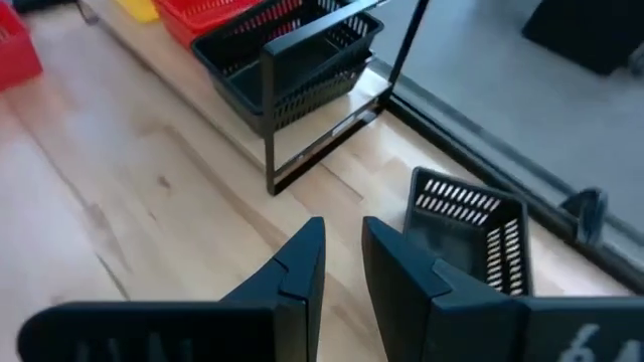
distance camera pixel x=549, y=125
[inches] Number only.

74.2

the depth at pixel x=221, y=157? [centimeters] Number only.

37.5

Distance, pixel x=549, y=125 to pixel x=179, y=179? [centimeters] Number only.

215.7

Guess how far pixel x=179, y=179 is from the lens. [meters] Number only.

0.352

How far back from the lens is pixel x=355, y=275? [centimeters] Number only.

31.6

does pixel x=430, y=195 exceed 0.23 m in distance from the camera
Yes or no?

Yes

